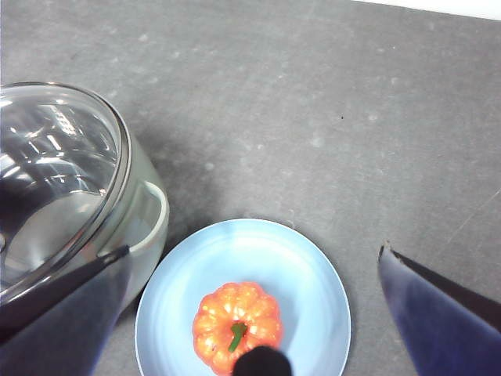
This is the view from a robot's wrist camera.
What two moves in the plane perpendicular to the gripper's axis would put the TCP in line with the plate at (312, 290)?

2 inches right / 6 inches down

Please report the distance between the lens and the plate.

roughly 14 inches

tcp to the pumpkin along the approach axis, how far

roughly 5 inches

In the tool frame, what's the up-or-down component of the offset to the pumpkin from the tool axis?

5 inches down

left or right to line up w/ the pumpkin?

left

